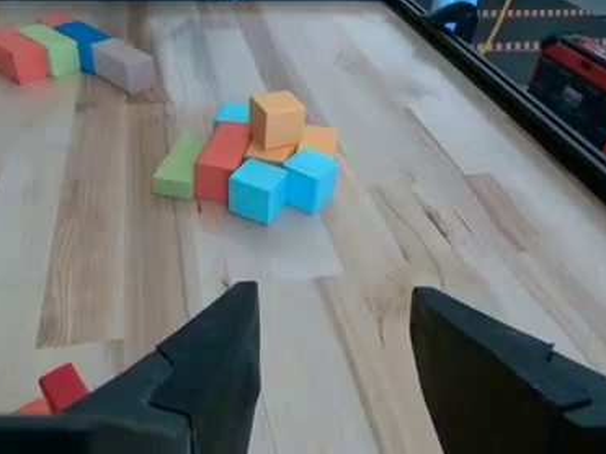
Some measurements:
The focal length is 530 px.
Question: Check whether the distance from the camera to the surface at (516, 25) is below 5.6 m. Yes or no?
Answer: Yes.

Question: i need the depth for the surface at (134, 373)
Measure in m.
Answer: It's roughly 0.07 m from the lens.

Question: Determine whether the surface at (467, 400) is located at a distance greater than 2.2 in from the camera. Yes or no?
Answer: Yes.

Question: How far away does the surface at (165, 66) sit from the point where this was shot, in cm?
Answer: Approximately 54 cm.

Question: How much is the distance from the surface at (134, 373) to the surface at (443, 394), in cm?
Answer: About 5 cm apart.

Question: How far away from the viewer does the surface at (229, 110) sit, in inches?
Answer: That's 16 in.

